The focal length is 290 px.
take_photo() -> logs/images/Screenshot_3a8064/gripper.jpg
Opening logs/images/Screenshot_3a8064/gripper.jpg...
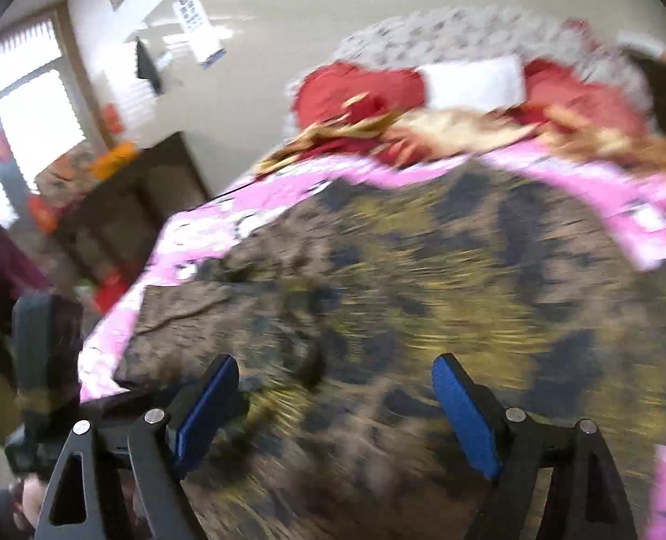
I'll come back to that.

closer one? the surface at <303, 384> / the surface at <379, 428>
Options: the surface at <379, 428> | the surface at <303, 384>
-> the surface at <379, 428>
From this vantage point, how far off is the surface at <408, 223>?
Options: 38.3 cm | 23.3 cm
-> 23.3 cm
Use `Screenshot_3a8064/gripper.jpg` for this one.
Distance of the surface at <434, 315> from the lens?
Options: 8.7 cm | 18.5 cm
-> 18.5 cm
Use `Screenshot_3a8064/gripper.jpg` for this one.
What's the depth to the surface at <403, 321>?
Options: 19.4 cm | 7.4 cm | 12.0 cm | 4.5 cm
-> 19.4 cm
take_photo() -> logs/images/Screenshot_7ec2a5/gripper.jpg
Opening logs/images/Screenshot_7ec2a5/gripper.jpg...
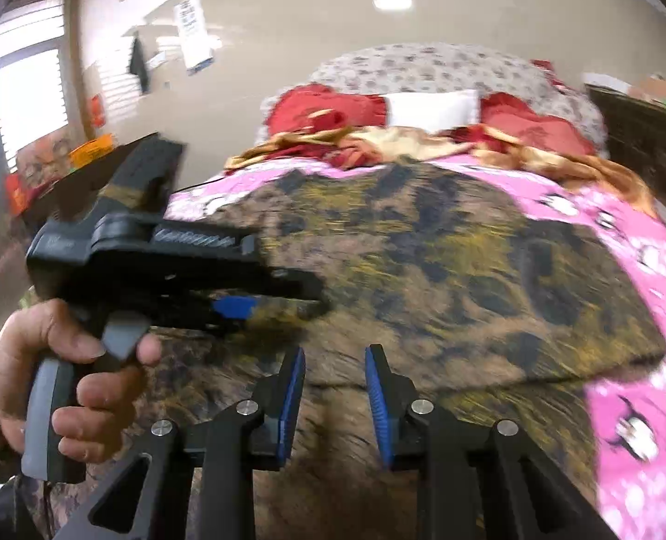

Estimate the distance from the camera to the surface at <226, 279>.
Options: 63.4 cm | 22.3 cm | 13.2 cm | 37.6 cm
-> 13.2 cm
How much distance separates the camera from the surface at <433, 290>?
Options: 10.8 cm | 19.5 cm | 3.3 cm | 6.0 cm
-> 19.5 cm
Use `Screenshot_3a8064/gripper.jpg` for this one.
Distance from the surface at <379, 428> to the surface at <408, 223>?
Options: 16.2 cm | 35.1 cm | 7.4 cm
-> 16.2 cm
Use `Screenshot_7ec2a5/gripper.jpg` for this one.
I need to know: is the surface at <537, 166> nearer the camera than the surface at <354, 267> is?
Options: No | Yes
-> No
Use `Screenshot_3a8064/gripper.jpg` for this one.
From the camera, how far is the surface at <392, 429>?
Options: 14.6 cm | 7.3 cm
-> 14.6 cm
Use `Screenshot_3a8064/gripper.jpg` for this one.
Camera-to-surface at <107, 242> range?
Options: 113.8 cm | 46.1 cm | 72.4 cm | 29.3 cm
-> 113.8 cm
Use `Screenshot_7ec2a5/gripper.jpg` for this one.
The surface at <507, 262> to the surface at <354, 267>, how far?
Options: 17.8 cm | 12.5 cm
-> 12.5 cm
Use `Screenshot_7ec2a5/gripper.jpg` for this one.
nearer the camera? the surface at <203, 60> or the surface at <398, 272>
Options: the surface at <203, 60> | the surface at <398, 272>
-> the surface at <398, 272>
